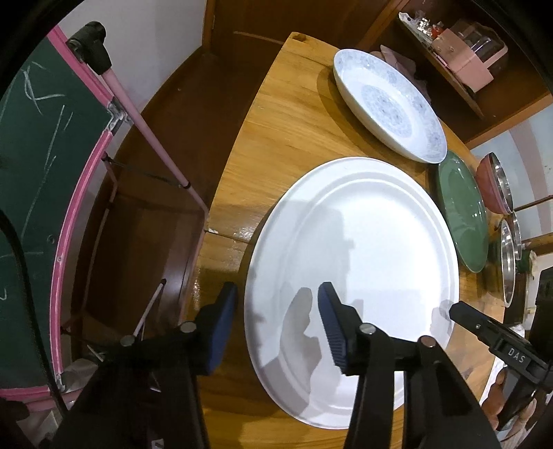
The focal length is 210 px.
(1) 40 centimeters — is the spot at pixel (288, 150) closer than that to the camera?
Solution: yes
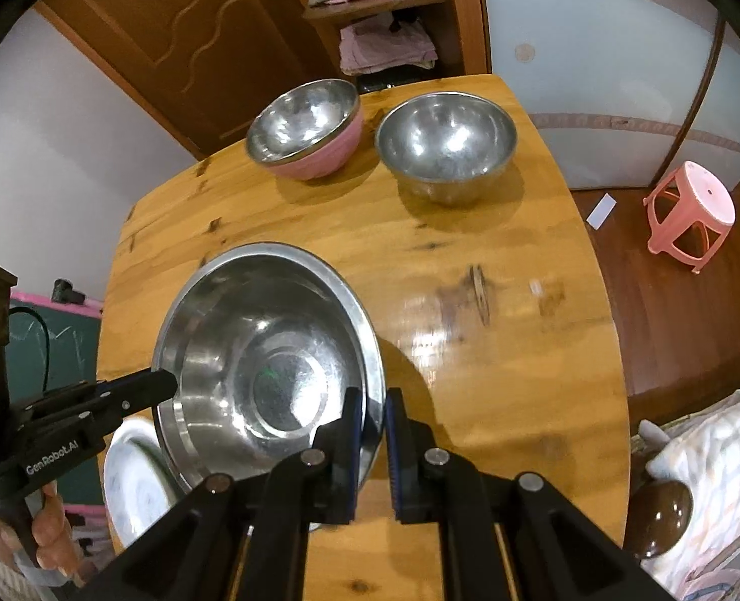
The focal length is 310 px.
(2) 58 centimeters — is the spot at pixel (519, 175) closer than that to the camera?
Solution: yes
